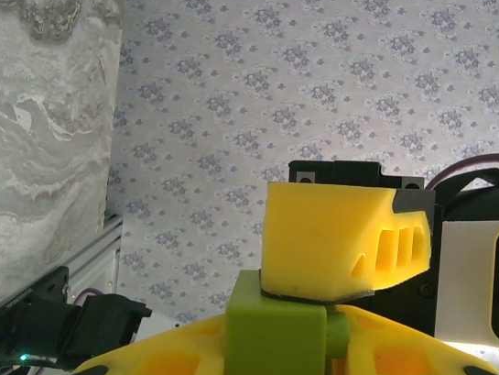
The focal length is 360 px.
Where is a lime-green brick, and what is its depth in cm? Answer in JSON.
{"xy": [276, 336], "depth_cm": 6.7}
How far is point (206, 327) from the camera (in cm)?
7.7
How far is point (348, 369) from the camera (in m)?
0.062
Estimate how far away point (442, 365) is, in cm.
6.1
